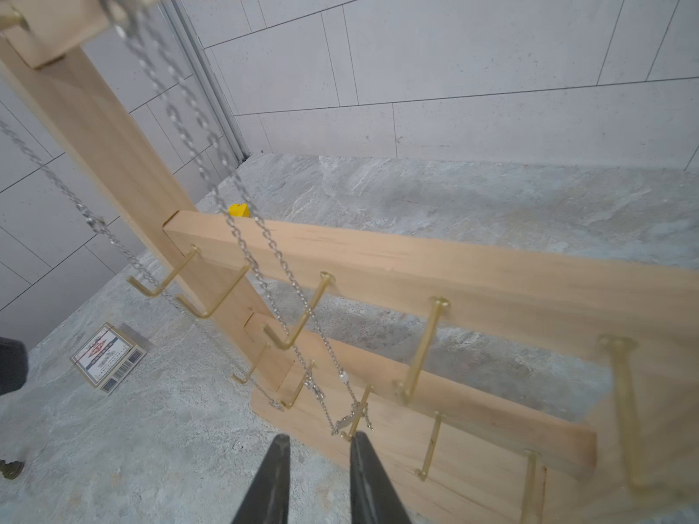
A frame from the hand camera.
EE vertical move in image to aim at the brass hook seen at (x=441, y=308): Up
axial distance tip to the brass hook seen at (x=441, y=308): 0.5 in
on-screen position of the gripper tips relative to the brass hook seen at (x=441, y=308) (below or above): Below
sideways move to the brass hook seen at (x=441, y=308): Right: 1.4 in
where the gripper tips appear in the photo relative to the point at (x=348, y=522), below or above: Above
